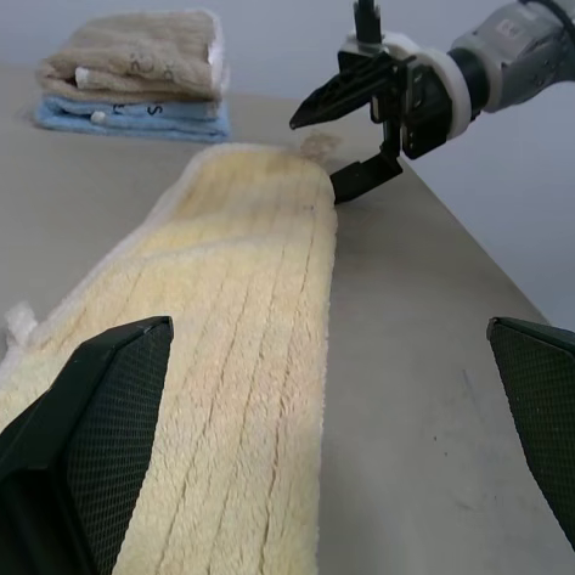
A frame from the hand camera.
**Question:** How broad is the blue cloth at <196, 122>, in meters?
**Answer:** Close to 0.025 meters.

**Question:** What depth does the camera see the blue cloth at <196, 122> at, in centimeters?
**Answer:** The blue cloth at <196, 122> sits about 40.2 centimeters away.

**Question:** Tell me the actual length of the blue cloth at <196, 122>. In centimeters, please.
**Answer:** Around 15.8 centimeters, longest side.

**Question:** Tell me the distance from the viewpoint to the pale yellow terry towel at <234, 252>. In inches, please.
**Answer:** Depth: 9.8 inches.

